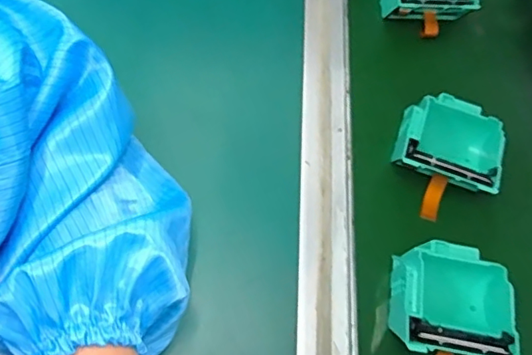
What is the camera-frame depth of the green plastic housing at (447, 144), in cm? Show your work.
Edge pixels: (401, 121), (503, 157)
True size across the view ≈ 8.6 cm
Size in the image = √((503 - 401)² + (157 - 121)²) = 108 px
Focal length ≈ 530 px
Depth = focal length · true size / size in the image = 530 · 8.6 / 108 = 42.2 cm
